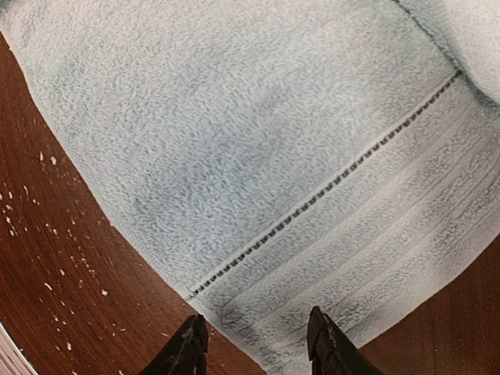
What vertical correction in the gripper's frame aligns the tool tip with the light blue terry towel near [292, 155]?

up by 6.0 centimeters

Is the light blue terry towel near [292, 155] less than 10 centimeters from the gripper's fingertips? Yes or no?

yes

